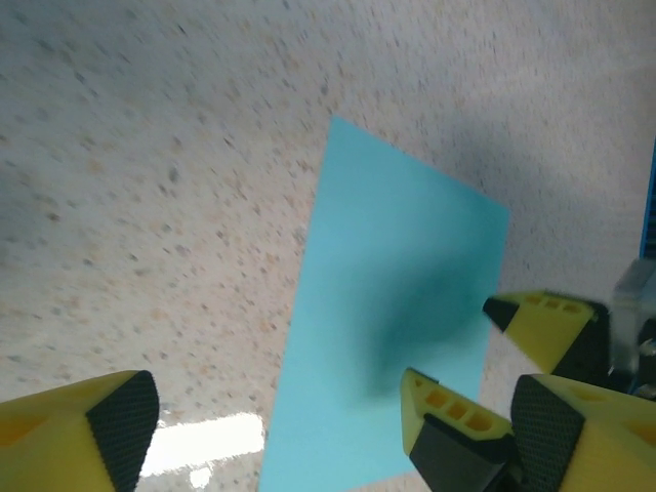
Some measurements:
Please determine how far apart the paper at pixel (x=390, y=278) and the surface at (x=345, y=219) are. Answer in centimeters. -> Roughly 5.0 cm.
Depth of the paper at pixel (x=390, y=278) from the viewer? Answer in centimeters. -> About 23.4 cm.
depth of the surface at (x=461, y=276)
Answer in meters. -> I'd say 0.285 m.
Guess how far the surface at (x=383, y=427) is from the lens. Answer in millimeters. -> 243 mm.
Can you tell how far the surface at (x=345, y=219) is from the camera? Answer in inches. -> The depth is 8.2 in.
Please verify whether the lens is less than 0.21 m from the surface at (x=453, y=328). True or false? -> False
